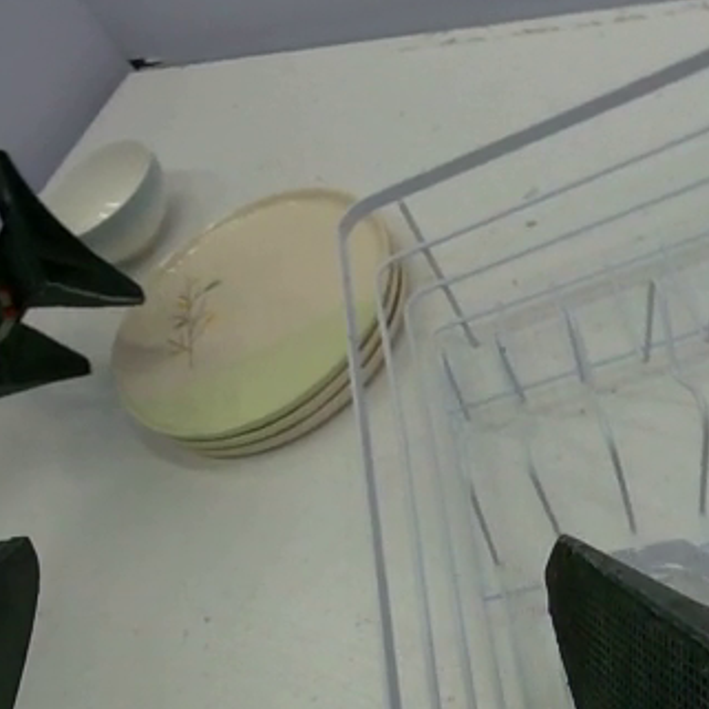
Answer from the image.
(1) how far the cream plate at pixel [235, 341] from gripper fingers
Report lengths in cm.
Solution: 42.7 centimeters
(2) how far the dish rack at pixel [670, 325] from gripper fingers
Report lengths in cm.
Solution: 37.1 centimeters
